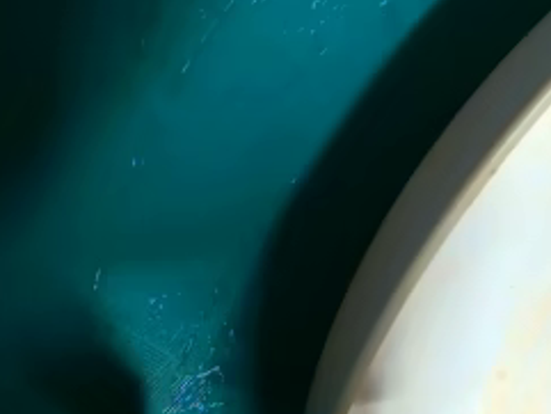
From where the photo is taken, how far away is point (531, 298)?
103 millimetres

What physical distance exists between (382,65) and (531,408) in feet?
0.199

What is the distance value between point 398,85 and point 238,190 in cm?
2.2

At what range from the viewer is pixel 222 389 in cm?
9.9

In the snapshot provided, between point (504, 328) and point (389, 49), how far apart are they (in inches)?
1.72

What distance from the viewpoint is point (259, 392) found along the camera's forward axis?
10.1 cm

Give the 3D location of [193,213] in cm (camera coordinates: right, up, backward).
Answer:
(-1.0, -0.1, -8.7)

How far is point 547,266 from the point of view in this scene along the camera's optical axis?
101mm

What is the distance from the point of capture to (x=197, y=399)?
9.9 centimetres

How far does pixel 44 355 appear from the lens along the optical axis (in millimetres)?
90

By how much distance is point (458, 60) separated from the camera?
0.088 m

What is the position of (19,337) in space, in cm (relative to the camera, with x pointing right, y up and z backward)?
(-3.0, -1.5, -8.8)

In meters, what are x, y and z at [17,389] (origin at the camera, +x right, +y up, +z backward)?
(-0.031, -0.022, -0.091)

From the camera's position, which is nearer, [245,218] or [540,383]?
[245,218]

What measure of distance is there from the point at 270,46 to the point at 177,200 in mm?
20

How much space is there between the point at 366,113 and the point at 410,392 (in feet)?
0.131

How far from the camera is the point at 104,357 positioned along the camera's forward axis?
0.092 m

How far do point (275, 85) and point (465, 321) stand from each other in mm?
42

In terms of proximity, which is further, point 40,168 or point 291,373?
point 291,373

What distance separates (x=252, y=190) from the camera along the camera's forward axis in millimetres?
87
